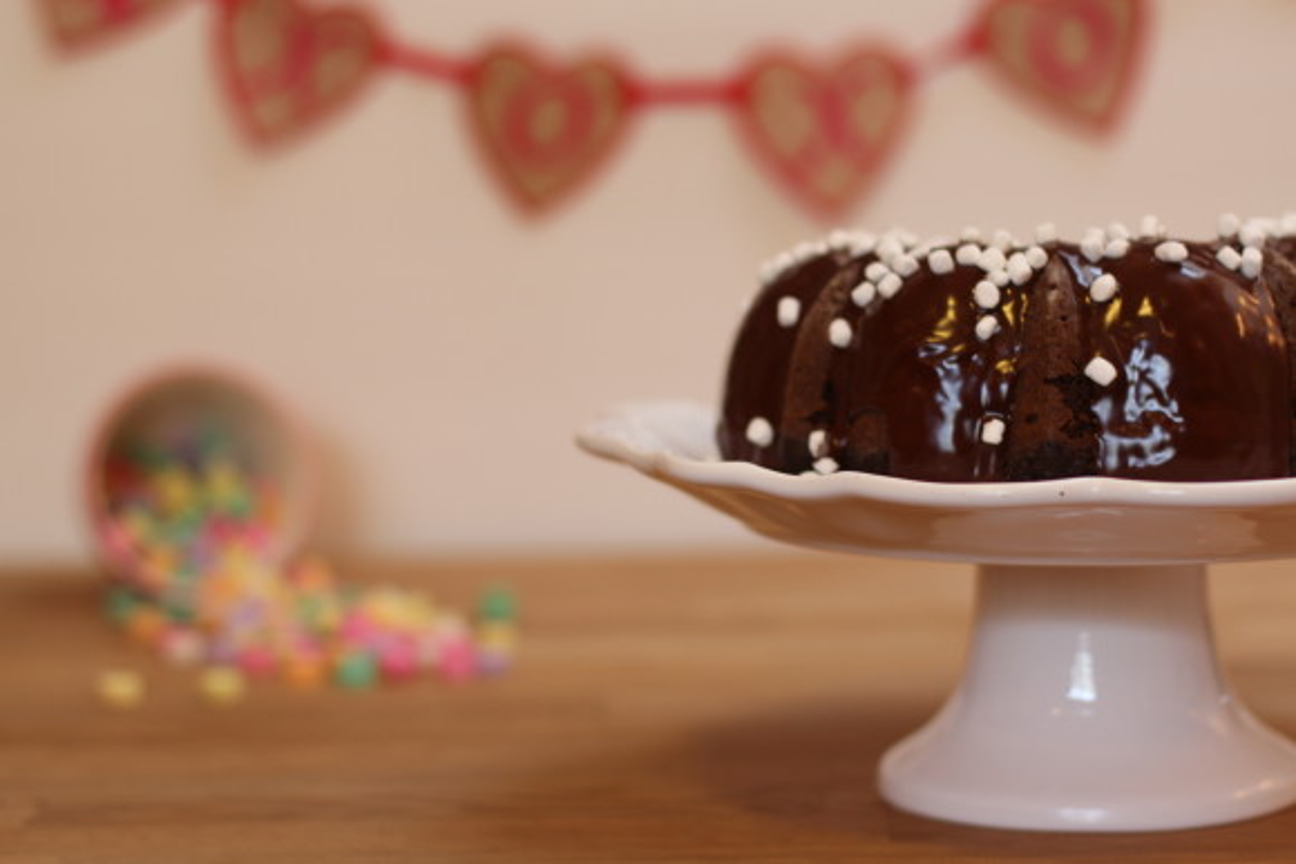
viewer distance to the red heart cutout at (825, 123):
1.324 m
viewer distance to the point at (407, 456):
1.353 m
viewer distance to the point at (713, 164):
1.330 m
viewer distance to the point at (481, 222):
1.339 m
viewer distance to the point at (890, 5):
1.320 m
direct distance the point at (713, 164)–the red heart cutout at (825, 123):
0.056 m
